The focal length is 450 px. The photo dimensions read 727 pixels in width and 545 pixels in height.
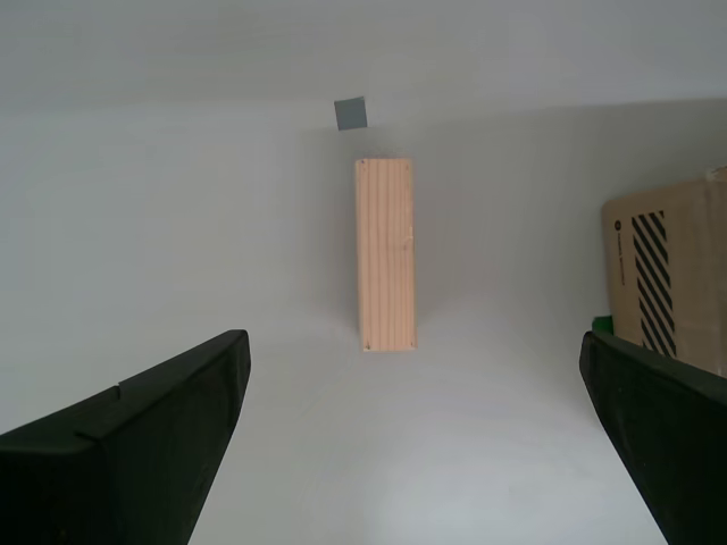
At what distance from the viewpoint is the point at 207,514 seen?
13.76 inches

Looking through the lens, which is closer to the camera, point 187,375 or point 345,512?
point 187,375

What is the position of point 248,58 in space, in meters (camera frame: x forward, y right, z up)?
(0.342, -0.094, 0.166)

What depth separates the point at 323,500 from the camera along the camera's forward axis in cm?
35.2

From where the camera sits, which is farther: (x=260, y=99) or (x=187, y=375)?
(x=260, y=99)

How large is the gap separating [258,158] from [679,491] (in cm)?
32.8

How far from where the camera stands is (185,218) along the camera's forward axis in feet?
1.127

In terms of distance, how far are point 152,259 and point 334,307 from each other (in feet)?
0.474

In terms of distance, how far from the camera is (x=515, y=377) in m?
0.354

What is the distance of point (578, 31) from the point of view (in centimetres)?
34.9

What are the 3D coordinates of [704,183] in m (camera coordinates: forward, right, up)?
(0.244, 0.184, 0.051)

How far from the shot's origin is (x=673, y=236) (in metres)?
0.273

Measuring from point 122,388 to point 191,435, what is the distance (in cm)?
1.4

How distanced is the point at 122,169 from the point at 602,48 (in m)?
0.386

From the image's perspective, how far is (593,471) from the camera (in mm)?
358

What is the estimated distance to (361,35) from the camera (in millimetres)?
344

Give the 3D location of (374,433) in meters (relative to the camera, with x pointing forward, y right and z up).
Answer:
(0.352, 0.002, -0.124)

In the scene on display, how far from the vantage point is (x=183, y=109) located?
342mm

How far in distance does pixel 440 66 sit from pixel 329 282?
18.8 centimetres

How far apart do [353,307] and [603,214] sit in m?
0.209

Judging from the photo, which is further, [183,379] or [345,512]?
[345,512]
